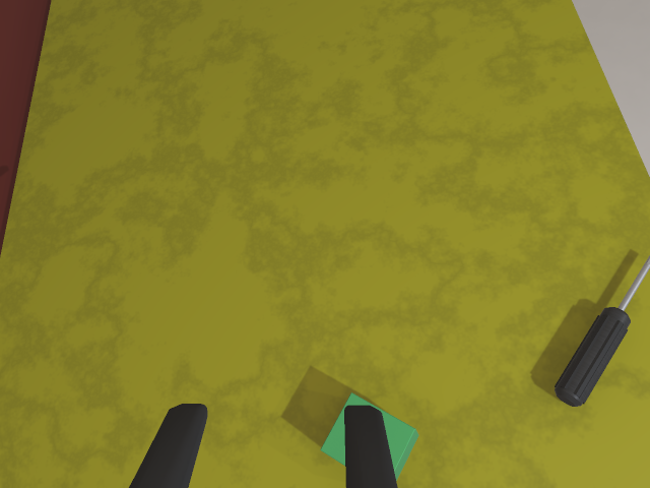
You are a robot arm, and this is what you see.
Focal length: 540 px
In this image, pixel (181, 107) is behind the screwdriver seen at (596, 350) by roughly 224 mm.
In this image, pixel (186, 128) is behind pixel (261, 262) by roughly 94 mm.
In this image, the depth of pixel (125, 477) is roughly 447 mm.
